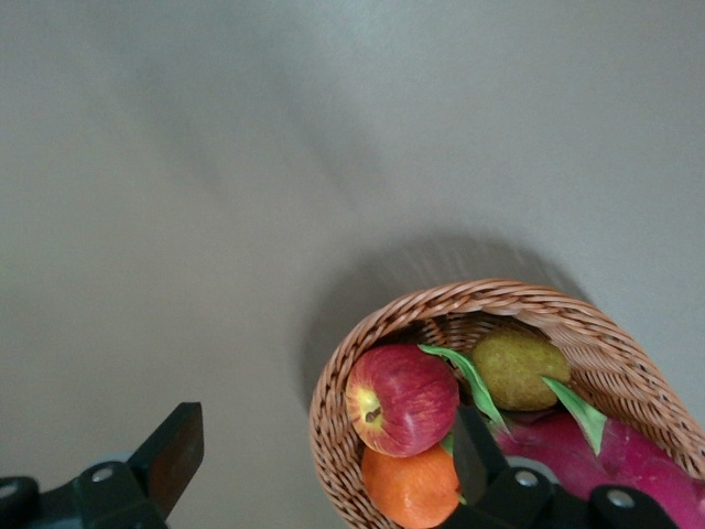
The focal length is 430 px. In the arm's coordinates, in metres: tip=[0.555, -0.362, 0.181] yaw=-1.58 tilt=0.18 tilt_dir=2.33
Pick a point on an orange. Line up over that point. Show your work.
Orange: pixel (412, 489)
Going straight down, the gripper lands at: (363, 326)
Gap right in the picture ≈ 0.034 m
Gap up in the picture ≈ -0.111 m
Picture right, in the arm's axes = (cos(yaw), sin(yaw)) = (cos(-1.58), sin(-1.58)) = (-0.009, -1.000)
Picture up, in the arm's axes = (-sin(yaw), cos(yaw)) = (1.000, -0.009)
Move = gap right * picture right + gap up * picture up = 0.034 * (-0.009, -1.000) + (-0.111) * (1.000, -0.009) = (-0.111, -0.033) m
Goal = tip + move = (0.555, -0.362) + (-0.111, -0.033) = (0.444, -0.395) m
Length of the move = sqrt((-0.111)^2 + (-0.033)^2) = 0.116 m
Lined up before the move (within 0.02 m)? 0.116 >= 0.02, so no
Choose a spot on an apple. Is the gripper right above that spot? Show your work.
Apple: pixel (402, 393)
Going straight down, the gripper lands at: (363, 326)
Gap right in the picture ≈ 0.027 m
Gap up in the picture ≈ -0.031 m
Picture right, in the arm's axes = (cos(yaw), sin(yaw)) = (cos(-1.58), sin(-1.58)) = (-0.009, -1.000)
Picture up, in the arm's axes = (-sin(yaw), cos(yaw)) = (1.000, -0.009)
Move = gap right * picture right + gap up * picture up = 0.027 * (-0.009, -1.000) + (-0.031) * (1.000, -0.009) = (-0.031, -0.027) m
Goal = tip + move = (0.555, -0.362) + (-0.031, -0.027) = (0.524, -0.389) m
Length of the move = sqrt((-0.031)^2 + (-0.027)^2) = 0.041 m
Lined up (within 0.02 m)? 0.041 >= 0.02, so no
